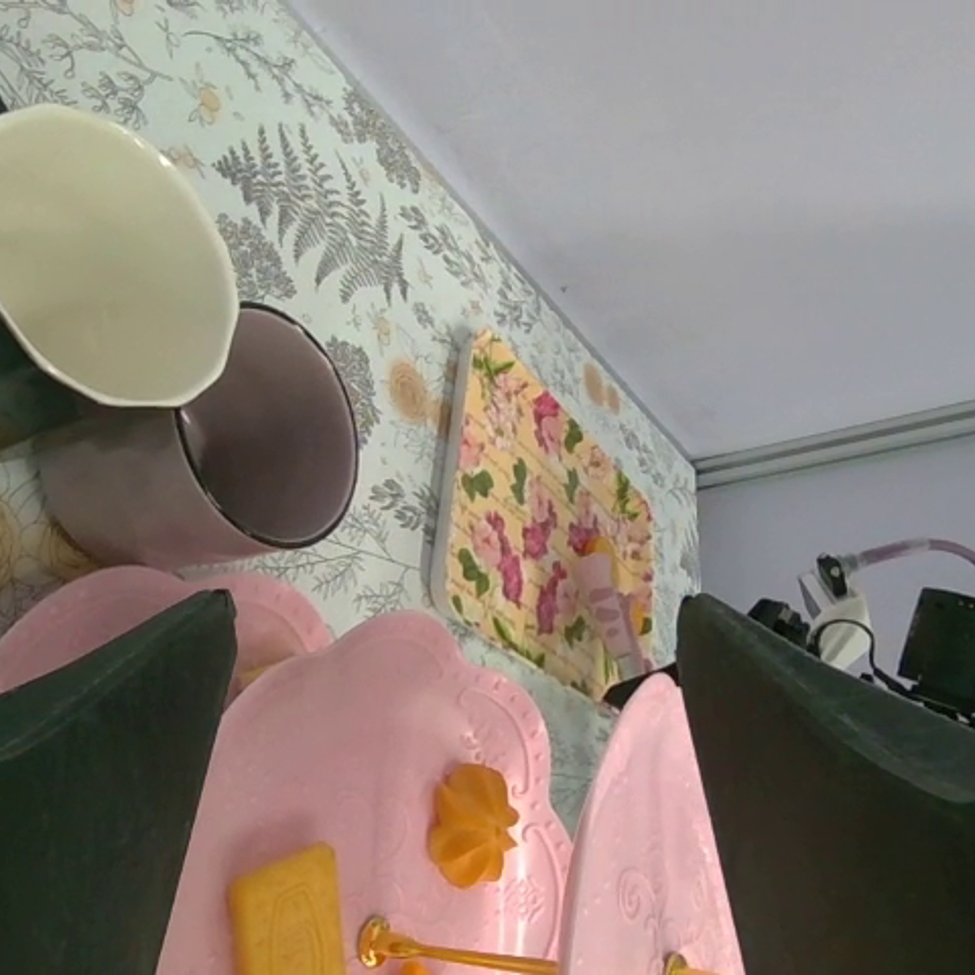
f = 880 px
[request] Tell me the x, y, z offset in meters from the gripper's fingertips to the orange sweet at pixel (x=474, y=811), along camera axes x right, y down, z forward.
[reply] (0.004, 0.092, 0.157)
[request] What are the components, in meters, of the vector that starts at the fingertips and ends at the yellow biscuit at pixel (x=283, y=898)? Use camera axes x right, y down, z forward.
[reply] (-0.049, 0.091, 0.088)
